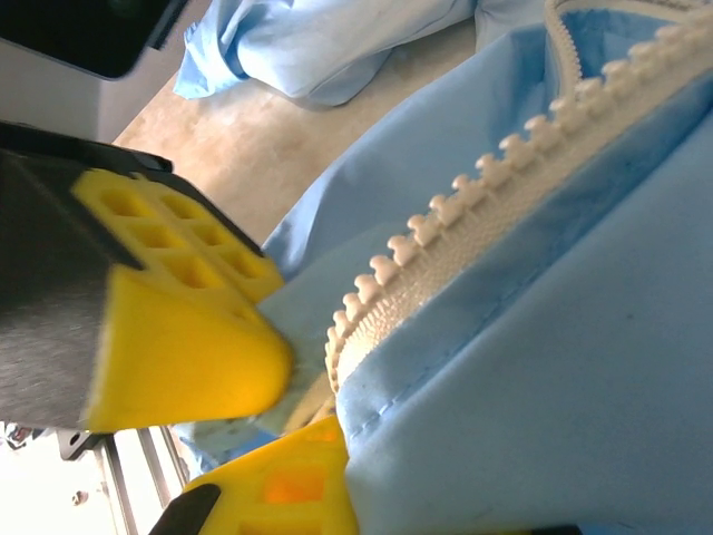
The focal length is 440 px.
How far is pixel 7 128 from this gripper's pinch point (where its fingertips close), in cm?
10.7

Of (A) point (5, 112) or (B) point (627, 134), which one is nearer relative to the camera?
(B) point (627, 134)

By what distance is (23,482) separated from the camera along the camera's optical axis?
0.33 metres

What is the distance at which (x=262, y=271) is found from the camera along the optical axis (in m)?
0.12

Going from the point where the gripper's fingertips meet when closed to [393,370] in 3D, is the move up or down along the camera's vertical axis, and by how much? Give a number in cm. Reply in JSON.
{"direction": "up", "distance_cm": 2.2}

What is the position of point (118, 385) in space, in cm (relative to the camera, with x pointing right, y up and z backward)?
(-4.5, -2.1, -8.3)

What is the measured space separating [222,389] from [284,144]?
0.949 feet

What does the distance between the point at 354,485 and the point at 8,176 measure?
0.09m

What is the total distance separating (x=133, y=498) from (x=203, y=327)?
257 millimetres

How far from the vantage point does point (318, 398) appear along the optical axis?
0.10 meters

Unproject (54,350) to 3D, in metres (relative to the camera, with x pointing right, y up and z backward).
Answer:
(-0.059, -0.015, -0.085)

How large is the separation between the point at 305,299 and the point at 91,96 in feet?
0.29

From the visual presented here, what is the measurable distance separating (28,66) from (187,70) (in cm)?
33.8

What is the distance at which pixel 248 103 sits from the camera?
401 millimetres

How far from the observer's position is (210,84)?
40.2 centimetres

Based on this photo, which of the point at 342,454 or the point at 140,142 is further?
the point at 140,142

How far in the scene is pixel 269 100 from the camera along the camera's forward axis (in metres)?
0.39

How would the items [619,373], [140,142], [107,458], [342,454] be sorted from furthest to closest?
[140,142] > [107,458] > [342,454] > [619,373]

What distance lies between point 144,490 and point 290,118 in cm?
28.8

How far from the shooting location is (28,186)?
84 millimetres

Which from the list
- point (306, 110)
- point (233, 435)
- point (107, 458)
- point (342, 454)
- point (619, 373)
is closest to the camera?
point (619, 373)

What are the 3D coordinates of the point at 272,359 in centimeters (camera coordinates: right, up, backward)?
(-1.8, -1.8, -9.2)

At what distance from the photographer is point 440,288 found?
6.1 cm

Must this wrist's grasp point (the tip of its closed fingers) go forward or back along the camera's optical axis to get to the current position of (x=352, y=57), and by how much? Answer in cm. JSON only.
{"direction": "forward", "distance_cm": 20.7}

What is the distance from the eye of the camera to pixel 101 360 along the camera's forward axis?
0.08m

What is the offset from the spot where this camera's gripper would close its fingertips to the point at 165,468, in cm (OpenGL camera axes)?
(-12.0, -8.7, -17.8)

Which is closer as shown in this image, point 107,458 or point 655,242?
point 655,242
